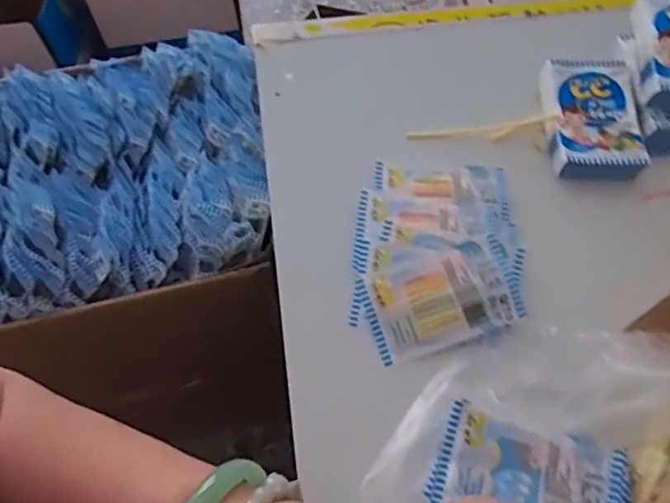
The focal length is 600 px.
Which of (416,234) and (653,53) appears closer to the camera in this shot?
(416,234)

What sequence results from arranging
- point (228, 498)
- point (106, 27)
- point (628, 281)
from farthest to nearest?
point (106, 27) > point (628, 281) > point (228, 498)

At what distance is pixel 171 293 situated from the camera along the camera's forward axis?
541 mm

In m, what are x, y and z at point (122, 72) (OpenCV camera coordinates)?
(-0.235, -0.198, 0.653)

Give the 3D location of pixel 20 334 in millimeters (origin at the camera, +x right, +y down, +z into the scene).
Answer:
(-271, 71, 519)

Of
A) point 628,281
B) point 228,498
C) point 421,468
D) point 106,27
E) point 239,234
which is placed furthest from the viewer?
point 106,27

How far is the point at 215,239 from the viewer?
549 millimetres

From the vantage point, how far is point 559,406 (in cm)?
39.3

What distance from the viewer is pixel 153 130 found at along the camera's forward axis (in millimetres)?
620

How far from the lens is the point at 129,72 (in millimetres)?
654

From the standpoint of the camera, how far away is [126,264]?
0.55 metres

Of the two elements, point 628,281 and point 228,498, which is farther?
point 628,281

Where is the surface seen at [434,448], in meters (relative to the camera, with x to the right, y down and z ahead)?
(0.061, 0.121, 0.374)

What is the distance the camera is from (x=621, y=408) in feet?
1.21

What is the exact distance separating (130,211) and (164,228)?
42mm

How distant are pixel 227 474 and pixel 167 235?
0.30m

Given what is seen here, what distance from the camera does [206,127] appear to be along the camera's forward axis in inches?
24.21

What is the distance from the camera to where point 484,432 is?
0.38 metres

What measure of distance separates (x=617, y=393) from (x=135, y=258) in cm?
40.8

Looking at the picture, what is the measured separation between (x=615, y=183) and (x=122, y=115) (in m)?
0.48

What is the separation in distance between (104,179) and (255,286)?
0.635 feet

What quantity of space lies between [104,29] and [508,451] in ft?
2.64

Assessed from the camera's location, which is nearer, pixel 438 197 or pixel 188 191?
pixel 438 197
